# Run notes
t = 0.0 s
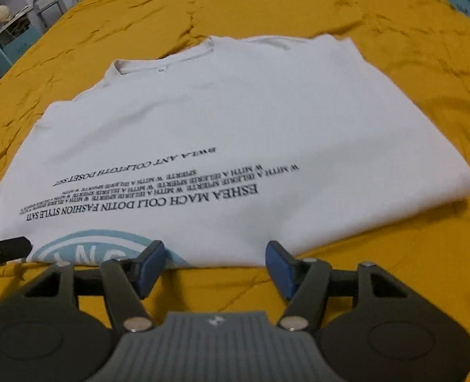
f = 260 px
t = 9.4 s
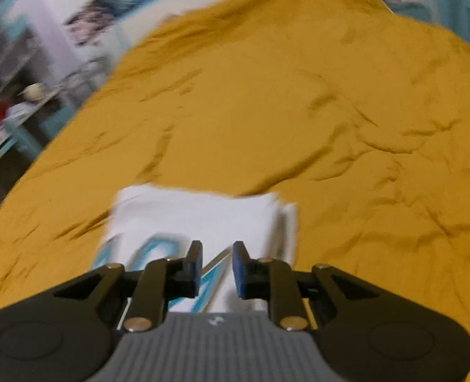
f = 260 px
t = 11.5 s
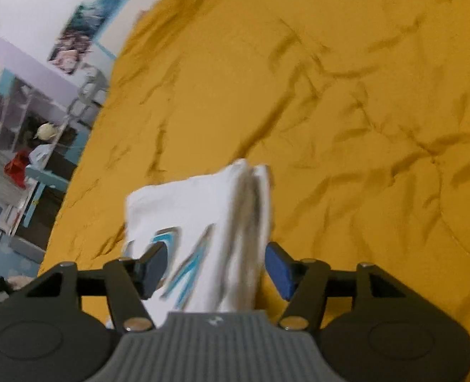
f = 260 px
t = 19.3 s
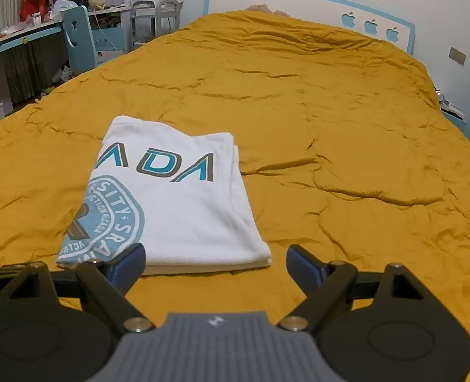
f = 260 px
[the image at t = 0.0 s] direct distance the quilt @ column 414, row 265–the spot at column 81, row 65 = 0.702 meters.
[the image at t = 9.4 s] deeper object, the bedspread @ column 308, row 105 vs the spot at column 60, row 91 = The spot at column 60, row 91.
